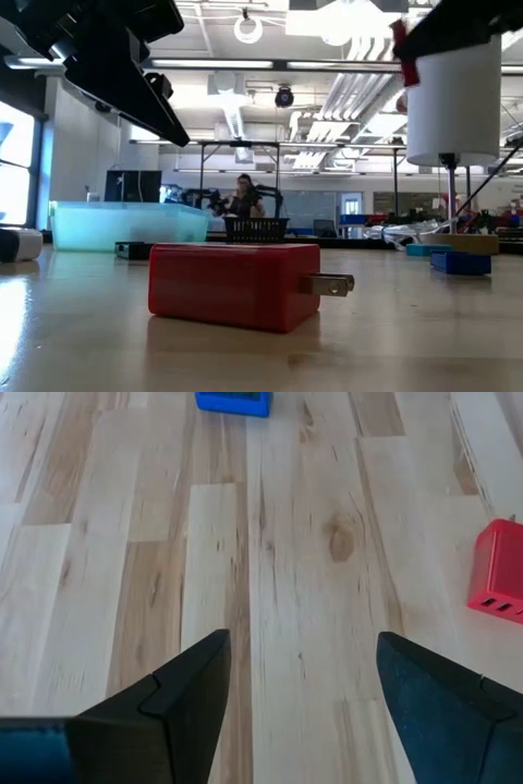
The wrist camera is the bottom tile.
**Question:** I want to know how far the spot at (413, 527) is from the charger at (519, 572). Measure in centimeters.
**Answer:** 7.4 centimeters

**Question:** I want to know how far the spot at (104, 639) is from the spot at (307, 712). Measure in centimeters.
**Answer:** 13.6 centimeters

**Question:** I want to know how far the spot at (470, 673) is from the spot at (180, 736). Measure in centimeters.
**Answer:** 6.2 centimeters

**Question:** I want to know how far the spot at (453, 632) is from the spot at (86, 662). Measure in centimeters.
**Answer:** 23.5 centimeters

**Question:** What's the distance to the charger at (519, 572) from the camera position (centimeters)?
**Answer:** 20.7 centimeters

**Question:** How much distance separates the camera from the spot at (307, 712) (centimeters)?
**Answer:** 20.6 centimeters

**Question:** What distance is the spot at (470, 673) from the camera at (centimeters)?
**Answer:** 7.5 centimeters

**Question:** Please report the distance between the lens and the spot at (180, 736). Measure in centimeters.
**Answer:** 6.6 centimeters

